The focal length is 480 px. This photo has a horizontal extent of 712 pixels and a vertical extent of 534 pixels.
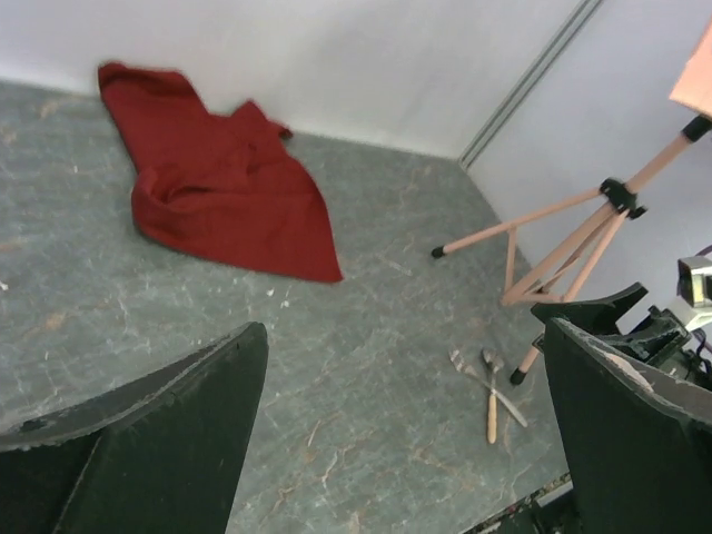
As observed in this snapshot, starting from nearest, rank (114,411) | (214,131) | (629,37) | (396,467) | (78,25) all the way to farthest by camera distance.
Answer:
(114,411) < (396,467) < (78,25) < (214,131) < (629,37)

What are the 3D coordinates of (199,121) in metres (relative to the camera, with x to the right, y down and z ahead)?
(-0.242, -0.227, 0.781)

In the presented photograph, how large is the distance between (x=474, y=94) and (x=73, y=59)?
724 mm

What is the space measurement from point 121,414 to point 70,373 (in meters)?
0.458

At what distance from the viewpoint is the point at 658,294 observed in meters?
0.814

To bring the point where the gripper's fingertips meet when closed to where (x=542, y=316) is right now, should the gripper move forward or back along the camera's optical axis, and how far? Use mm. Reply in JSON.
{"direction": "forward", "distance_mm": 365}

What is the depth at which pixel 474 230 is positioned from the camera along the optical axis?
3.207 feet

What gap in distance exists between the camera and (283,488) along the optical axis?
488mm

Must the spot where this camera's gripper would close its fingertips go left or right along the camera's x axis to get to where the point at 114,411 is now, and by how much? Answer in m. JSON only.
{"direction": "left", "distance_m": 0.055}

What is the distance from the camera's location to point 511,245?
91.8 cm

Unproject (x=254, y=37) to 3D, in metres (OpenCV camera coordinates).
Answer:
(-0.155, -0.356, 0.763)

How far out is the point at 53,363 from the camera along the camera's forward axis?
47.4 cm

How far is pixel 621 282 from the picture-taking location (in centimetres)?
86.6

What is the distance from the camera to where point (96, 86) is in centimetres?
72.6

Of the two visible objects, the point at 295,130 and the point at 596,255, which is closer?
the point at 596,255

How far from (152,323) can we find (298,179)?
342 mm

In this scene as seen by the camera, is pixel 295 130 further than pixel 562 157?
No

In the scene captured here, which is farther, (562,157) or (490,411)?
(562,157)

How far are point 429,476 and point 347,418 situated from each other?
122mm

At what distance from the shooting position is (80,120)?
26.78 inches

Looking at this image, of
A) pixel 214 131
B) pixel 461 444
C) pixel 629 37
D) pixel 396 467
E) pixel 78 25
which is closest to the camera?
pixel 396 467

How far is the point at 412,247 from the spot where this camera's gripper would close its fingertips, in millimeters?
702

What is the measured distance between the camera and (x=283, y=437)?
522 mm

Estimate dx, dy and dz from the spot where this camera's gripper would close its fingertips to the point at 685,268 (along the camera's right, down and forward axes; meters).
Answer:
(0.295, -0.017, 0.270)

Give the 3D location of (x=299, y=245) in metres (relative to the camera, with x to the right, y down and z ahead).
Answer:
(-0.078, -0.031, 0.701)

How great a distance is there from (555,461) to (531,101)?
2.487 ft

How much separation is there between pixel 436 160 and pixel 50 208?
76.5cm
